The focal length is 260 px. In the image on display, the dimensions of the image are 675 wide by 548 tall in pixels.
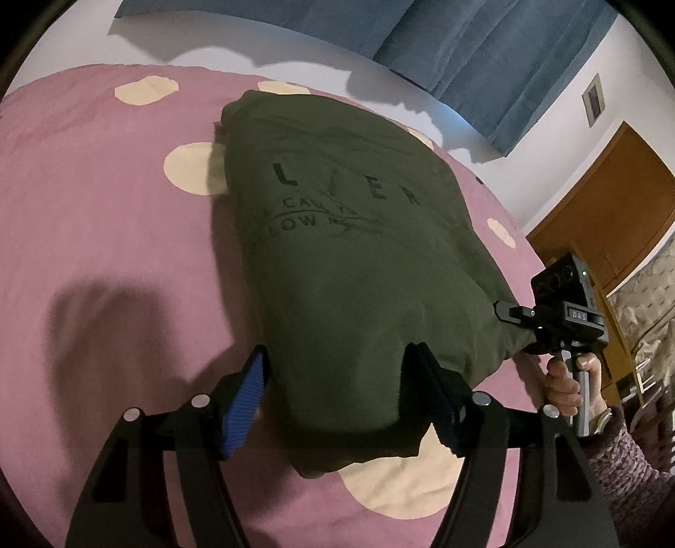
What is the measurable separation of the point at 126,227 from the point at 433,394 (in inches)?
7.71

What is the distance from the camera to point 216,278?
143mm

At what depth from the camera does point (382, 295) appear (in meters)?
0.11

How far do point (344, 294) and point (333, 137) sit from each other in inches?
5.73

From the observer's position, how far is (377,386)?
89mm

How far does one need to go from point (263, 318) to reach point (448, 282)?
10.9cm

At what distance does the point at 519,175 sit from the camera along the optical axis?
1.20 metres

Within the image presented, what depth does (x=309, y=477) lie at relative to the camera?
0.313ft

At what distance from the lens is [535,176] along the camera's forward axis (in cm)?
124.9

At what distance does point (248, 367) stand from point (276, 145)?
0.14m

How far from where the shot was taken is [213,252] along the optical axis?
0.501 feet

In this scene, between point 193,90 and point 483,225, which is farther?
point 483,225

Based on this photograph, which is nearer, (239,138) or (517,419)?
(517,419)

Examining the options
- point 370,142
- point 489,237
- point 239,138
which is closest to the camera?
point 239,138

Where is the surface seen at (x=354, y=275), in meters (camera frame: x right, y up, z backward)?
(0.007, 0.002, -0.111)

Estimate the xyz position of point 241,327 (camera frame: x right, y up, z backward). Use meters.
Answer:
(-0.053, -0.026, -0.134)

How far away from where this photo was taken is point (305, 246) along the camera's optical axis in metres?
0.11
